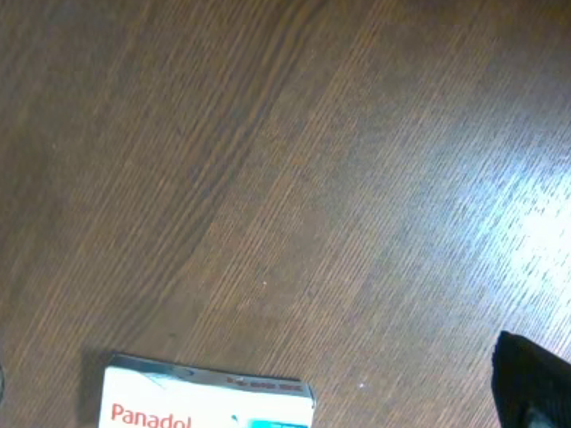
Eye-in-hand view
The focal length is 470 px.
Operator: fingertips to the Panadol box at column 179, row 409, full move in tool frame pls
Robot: It's 29 mm to the left, 152 mm down and 120 mm forward.
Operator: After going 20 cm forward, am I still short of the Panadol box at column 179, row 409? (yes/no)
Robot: no
